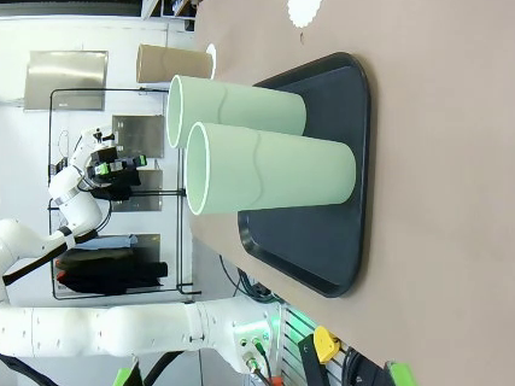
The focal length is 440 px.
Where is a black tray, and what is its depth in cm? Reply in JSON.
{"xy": [312, 243], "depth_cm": 52.1}
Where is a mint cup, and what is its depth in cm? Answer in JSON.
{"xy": [197, 100], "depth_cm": 45.2}
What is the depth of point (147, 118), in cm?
396.7
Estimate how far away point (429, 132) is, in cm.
33.2
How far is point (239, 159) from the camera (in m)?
0.372
